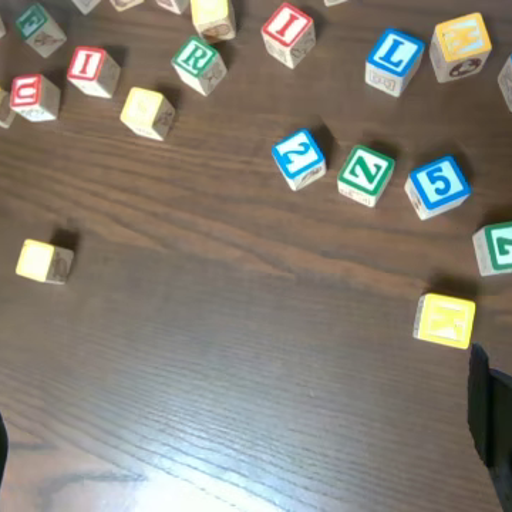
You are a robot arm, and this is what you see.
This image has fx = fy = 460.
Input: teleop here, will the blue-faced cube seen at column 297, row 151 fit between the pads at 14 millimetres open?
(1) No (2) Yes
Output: 1
